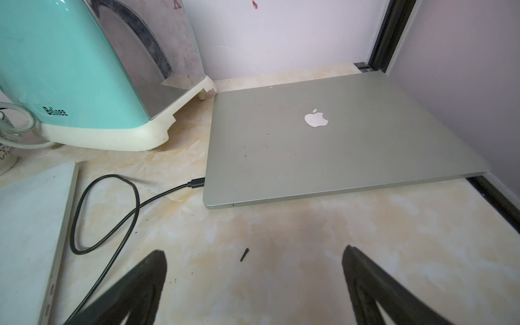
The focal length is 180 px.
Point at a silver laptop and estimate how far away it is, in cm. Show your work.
Pixel: (323, 158)
Edges: (208, 151), (439, 121)
Apparent size = √((439 - 208)² + (151 - 121)²) = 233 px
Physical size ≈ 33.4 cm
Depth = focal length × physical size / apparent size = 180 × 33.4 / 233 = 25.8 cm
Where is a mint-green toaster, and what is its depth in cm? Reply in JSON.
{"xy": [70, 70], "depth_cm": 18.7}
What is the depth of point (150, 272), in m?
0.082
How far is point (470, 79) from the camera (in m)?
0.251
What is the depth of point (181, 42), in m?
0.278
